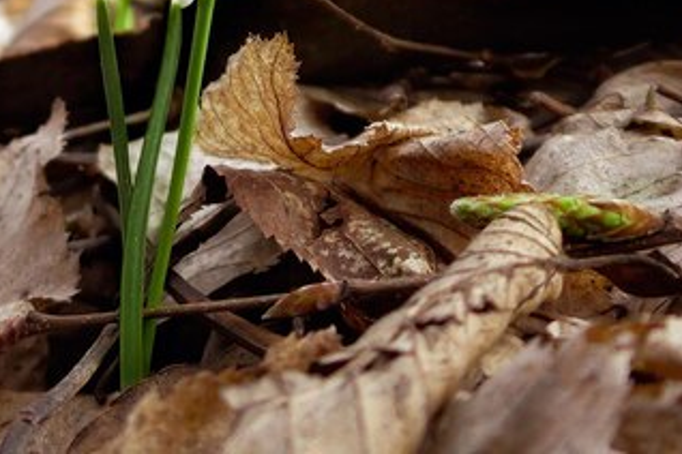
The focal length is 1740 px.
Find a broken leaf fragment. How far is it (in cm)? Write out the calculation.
Location: (363, 159)
Edges: (204, 95), (522, 189)
Span in pixels = sqrt((522 - 204)^2 + (189 - 95)^2) = 332 px
True span: about 5.1 cm
Depth = focal length * true span / span in pixels = 1740 * 5.1 / 332 = 26.7 cm
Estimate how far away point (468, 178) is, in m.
0.264
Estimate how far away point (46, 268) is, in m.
0.284
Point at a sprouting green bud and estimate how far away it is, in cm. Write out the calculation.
Location: (567, 215)
Edges: (451, 204), (661, 223)
Span in pixels = sqrt((661 - 451)^2 + (223 - 204)^2) = 211 px
True span: about 2.9 cm
Depth = focal length * true span / span in pixels = 1740 * 2.9 / 211 = 23.9 cm
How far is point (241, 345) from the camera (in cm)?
25.1
